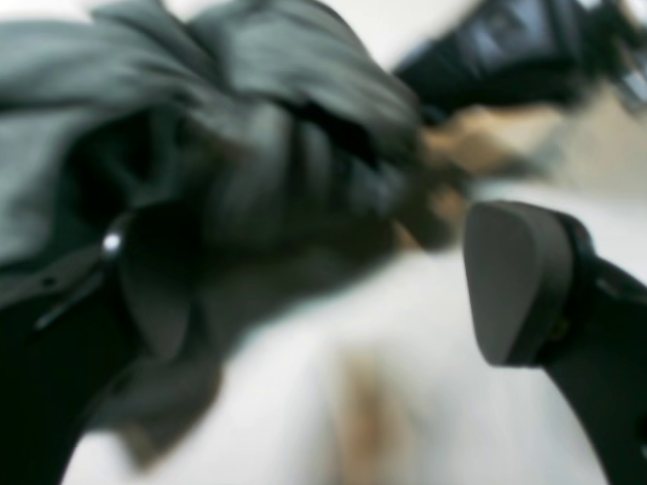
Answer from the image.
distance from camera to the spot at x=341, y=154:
154mm
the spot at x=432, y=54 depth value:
161mm
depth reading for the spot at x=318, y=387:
152mm
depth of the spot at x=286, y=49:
147mm
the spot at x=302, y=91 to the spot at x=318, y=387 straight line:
112mm
